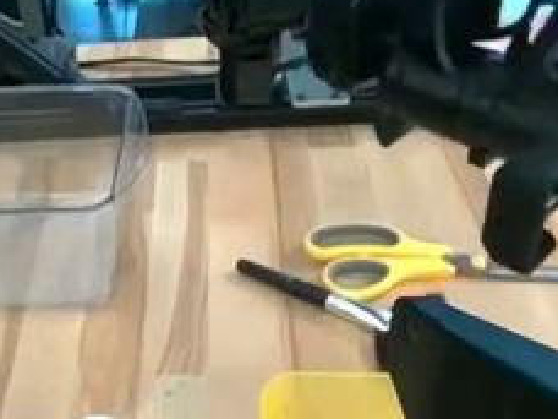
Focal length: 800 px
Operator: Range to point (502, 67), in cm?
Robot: 46.2 centimetres
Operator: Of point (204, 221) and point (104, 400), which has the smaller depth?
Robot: point (104, 400)
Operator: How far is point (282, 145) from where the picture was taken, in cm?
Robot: 71.8 centimetres
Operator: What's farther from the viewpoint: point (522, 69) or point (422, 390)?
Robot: point (522, 69)
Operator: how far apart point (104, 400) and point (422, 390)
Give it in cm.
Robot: 42.0 centimetres
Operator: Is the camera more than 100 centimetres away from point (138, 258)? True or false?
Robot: false
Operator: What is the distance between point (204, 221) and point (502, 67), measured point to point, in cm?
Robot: 26.0 centimetres
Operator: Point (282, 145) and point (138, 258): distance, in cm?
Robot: 18.5 centimetres
